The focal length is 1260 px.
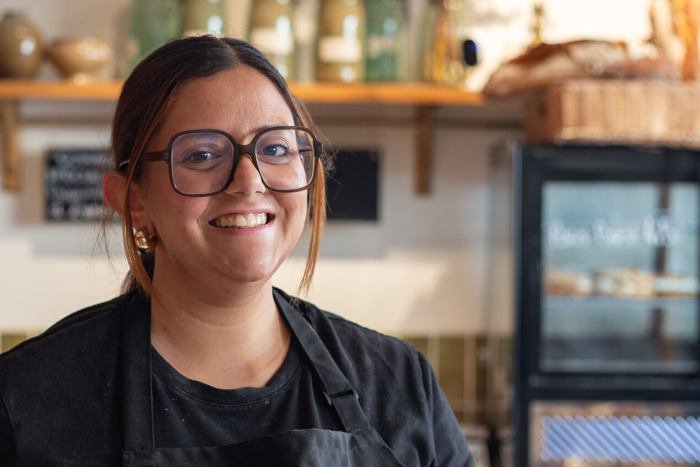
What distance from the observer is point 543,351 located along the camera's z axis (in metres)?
3.53

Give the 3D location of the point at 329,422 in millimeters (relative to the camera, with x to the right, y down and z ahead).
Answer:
(-21, 196, 1298)

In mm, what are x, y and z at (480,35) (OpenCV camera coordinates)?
(388, -596, 3891)

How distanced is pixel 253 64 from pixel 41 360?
0.37 metres

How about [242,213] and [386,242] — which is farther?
[386,242]

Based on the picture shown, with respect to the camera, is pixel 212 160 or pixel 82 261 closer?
pixel 212 160

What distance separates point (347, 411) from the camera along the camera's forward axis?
4.27ft

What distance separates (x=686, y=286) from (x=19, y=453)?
8.79 feet

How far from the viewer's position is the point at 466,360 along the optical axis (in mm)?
3908

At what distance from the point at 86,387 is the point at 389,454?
318 millimetres

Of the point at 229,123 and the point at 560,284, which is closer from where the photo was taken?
the point at 229,123

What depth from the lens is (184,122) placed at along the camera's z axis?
48.7 inches

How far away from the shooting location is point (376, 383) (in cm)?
135

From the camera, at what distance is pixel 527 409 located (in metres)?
3.43

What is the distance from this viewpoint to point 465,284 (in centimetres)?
392

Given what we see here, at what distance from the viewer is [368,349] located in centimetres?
138

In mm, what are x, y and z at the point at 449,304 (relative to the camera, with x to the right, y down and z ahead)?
(303, 219, 3915)

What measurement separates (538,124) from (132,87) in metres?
2.36

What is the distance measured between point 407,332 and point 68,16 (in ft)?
4.63

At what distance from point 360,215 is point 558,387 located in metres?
0.81

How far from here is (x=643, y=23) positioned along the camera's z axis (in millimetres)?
3931
